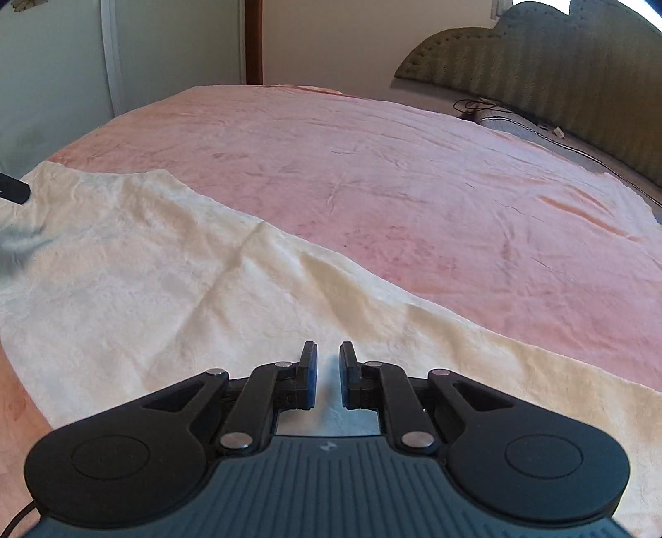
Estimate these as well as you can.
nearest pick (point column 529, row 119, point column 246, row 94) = point column 246, row 94
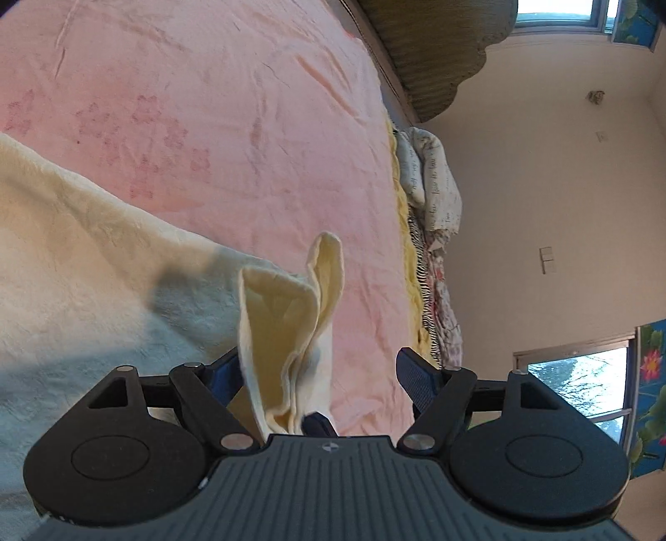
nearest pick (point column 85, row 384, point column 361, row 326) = point column 85, row 384
